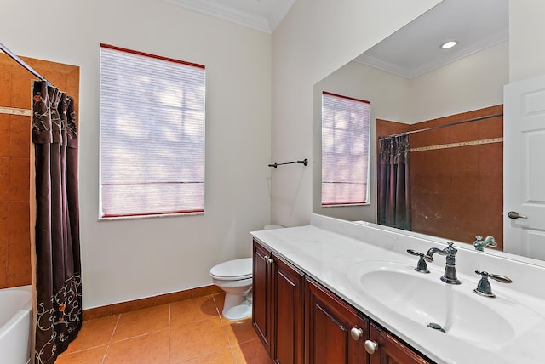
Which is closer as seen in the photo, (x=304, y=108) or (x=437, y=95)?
(x=437, y=95)

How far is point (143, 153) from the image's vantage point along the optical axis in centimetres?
211

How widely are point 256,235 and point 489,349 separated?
1.26m

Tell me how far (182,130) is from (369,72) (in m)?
1.69

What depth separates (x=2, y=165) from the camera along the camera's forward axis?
68.0 inches

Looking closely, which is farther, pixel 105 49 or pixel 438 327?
pixel 105 49

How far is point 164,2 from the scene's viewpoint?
7.11 ft

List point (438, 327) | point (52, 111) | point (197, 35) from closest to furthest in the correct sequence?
1. point (438, 327)
2. point (52, 111)
3. point (197, 35)

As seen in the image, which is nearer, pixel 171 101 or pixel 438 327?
pixel 438 327

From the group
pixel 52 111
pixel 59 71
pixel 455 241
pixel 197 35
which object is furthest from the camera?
pixel 197 35

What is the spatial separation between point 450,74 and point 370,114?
17.9 inches

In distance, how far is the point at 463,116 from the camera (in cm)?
99

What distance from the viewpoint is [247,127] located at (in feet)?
8.34

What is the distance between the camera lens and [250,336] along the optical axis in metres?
1.77

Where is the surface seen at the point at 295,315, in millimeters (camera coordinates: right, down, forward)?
(108, 639, 1120)

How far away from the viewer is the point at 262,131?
2.62m

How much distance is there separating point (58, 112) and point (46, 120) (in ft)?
0.44

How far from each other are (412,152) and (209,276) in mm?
2134

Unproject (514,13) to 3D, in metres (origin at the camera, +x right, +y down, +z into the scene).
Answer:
(0.89, -0.62, 0.85)

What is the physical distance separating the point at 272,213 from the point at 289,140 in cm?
87

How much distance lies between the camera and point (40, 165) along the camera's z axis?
4.92 ft

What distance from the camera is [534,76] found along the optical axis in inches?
31.6

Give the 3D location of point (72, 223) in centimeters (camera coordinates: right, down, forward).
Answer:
(-153, 32, 179)
